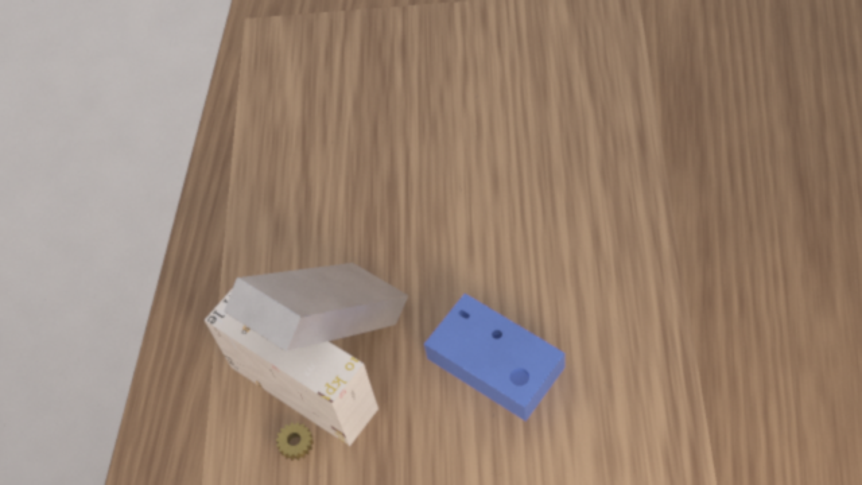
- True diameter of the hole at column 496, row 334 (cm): 0.7
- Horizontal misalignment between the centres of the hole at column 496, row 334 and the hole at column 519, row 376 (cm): 3.5
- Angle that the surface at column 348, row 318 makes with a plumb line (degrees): 0
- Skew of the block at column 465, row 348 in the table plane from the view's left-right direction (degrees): 37
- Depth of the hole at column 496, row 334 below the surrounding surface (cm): 0.8
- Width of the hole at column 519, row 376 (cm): 1.3
